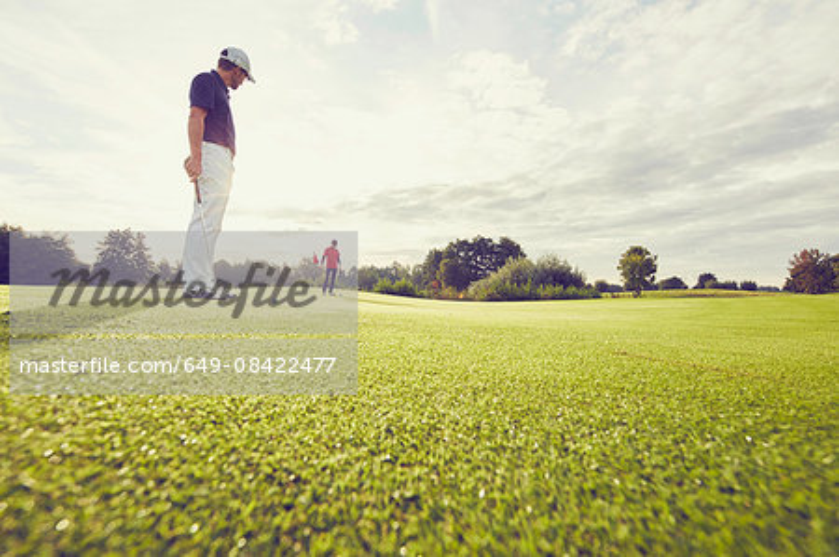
Q1. Calculate the distance from the white trousers near (211,215) to the golf club near (200,215).
A1. 7 cm

Q2. Please tell me the depth of the golf club as seen from the camera.
A2. 299 cm

Q3. Would you say the golfer near (211,164) lies more than 100 cm from where the camera is? Yes or no?
A3. yes

Q4. Judge whether the white trousers lies more than 700 cm away from the camera. Yes or no?
A4. no

Q5. The spot at pixel (206,203) is less than 400 cm from camera, true? Yes or no?
A5. yes

Q6. In this picture, how far from the camera is the spot at pixel (220,149)?
A6. 304 cm

